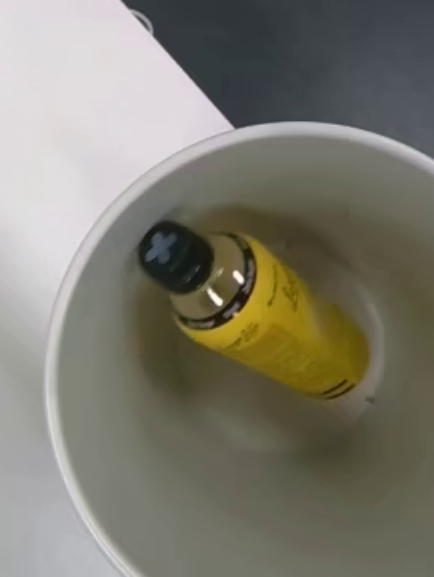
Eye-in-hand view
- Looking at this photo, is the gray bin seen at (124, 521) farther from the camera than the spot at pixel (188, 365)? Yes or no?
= no
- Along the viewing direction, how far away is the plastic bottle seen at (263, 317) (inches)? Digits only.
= 12.7
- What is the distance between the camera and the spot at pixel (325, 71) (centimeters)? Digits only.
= 125.7
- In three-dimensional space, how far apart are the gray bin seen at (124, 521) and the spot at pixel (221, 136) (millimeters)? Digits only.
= 169
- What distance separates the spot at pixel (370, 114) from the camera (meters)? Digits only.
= 1.246
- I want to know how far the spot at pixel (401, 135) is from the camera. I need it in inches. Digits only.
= 48.8
